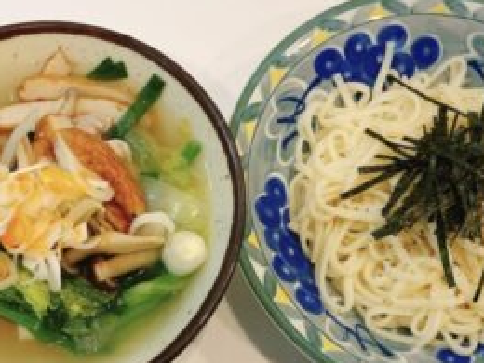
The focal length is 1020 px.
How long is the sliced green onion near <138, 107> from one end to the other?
37mm
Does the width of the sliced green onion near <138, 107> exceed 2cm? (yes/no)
no
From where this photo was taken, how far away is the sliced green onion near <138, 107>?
515mm
